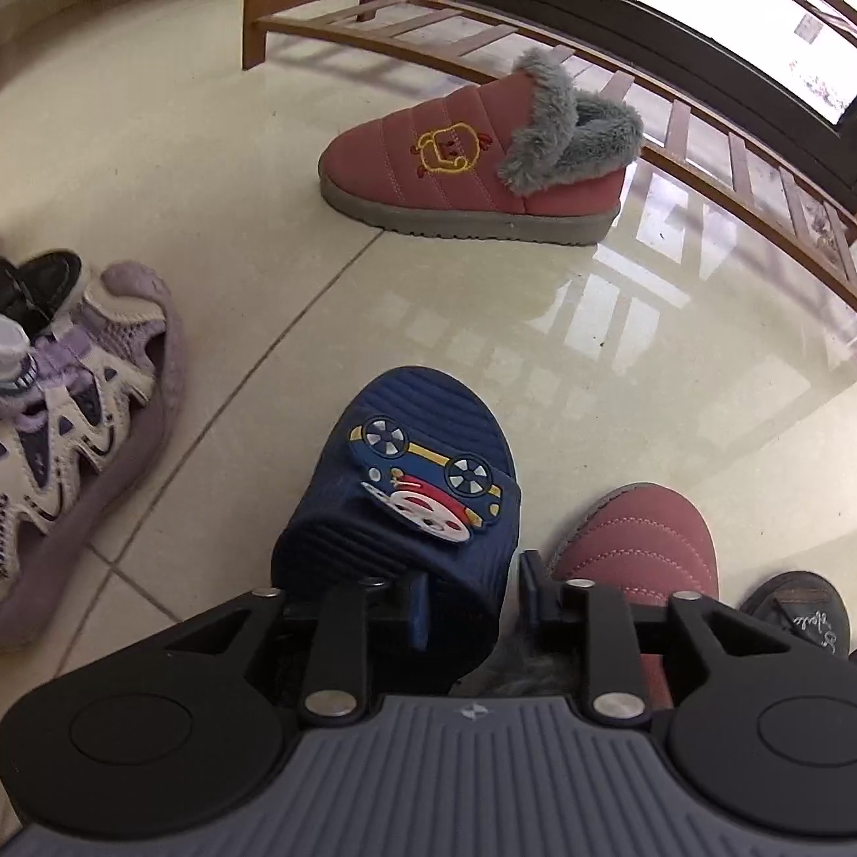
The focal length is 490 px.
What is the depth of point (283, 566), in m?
0.141
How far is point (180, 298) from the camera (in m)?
0.219
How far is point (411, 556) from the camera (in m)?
0.135
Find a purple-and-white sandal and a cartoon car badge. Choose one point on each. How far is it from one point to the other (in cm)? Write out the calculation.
Purple-and-white sandal: pixel (62, 429), depth ~ 13.8 cm
Cartoon car badge: pixel (428, 476), depth ~ 16.2 cm
Offset across the image ~ 14.3 cm
Depth offset = 16.2 - 13.8 = 2.4 cm
Straight-line distance = sqrt(offset across the image**2 + depth offset**2) = sqrt(14.3**2 + 2.4**2) = 14.5 cm
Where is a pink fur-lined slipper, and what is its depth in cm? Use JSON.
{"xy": [477, 165], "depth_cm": 24.0}
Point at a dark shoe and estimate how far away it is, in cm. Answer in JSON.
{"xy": [800, 614], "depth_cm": 19.6}
